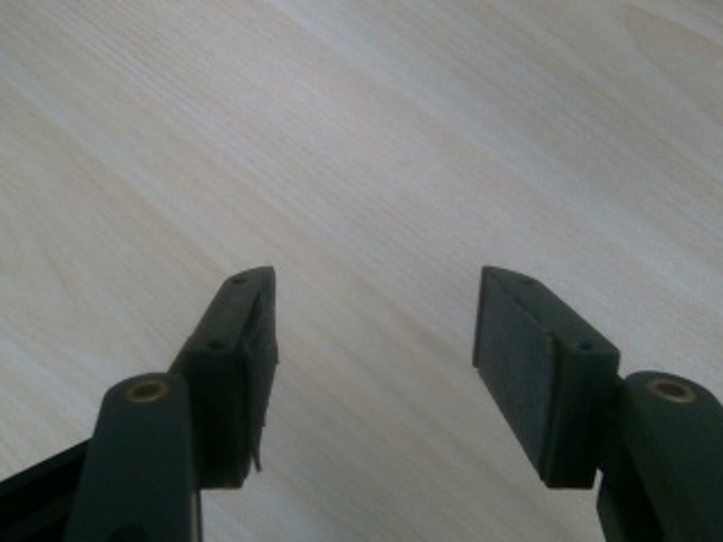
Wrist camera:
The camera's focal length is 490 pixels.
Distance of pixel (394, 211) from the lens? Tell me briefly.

It's roughly 159 millimeters from the lens.

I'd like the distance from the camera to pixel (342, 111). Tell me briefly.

The camera is 165 millimeters from pixel (342, 111).

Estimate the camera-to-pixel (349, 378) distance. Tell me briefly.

I'd say 154 millimeters.

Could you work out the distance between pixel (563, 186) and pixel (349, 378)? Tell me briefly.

approx 90 millimeters

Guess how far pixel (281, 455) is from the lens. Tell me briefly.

I'd estimate 152 millimeters.

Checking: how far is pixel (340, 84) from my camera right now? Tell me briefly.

The depth is 166 millimeters.

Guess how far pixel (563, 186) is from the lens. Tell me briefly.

About 157 millimeters.

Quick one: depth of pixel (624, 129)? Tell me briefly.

Estimated at 157 millimeters.

